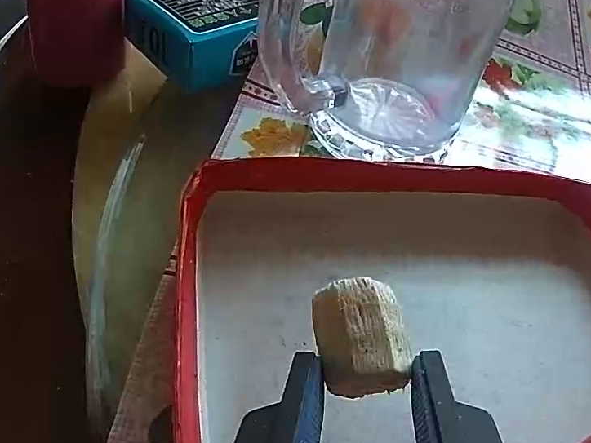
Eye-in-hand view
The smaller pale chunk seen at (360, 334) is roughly 22 mm across.
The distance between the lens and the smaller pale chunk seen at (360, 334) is 120 mm.
